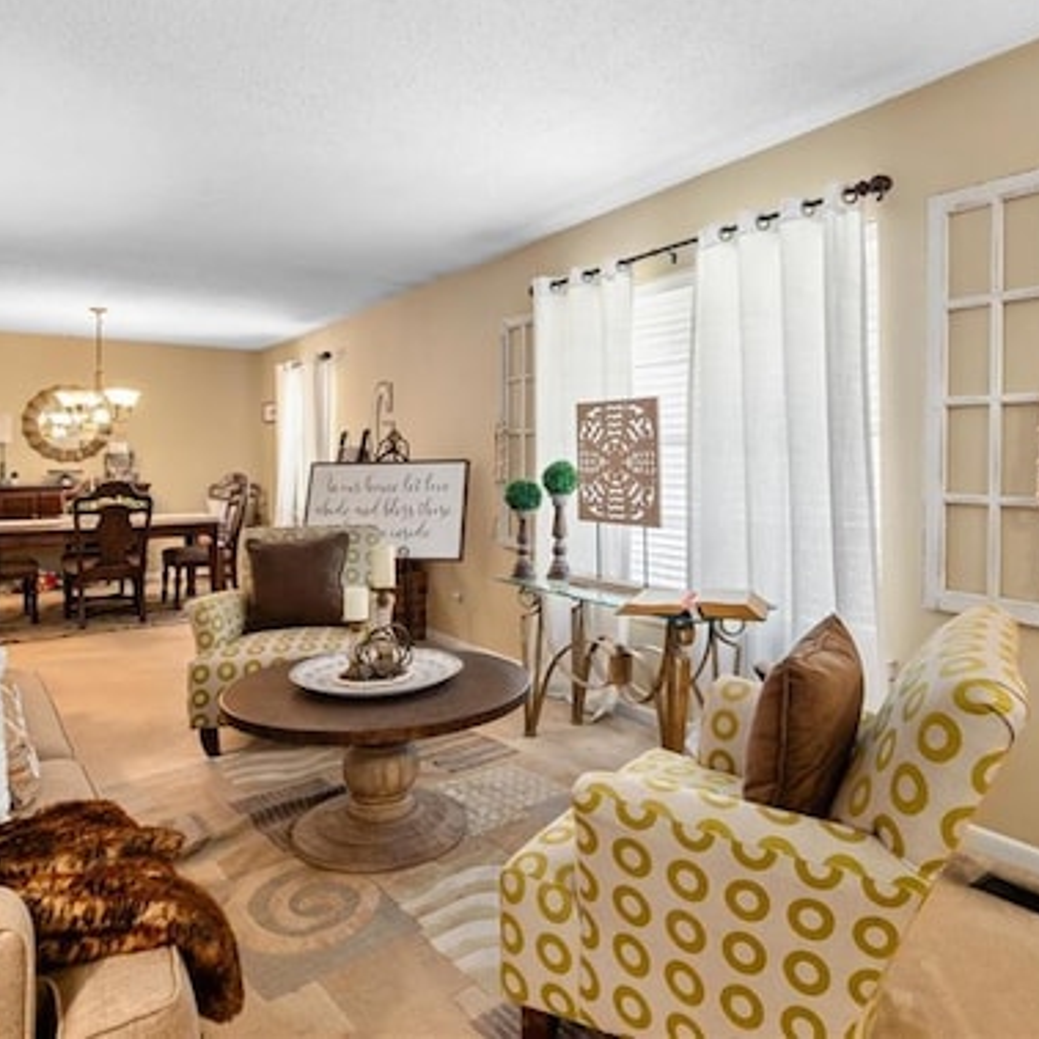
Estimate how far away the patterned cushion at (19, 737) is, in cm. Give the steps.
Edge pixels: (14, 682), (26, 810)
Real size: about 30.0 cm
Apparent size = sqrt((26 - 14)^2 + (810 - 682)^2) = 129 px
Focal length: about 820 px
Distance from the camera = focal length * real size / apparent size = 820 * 30.0 / 129 = 190.7 cm
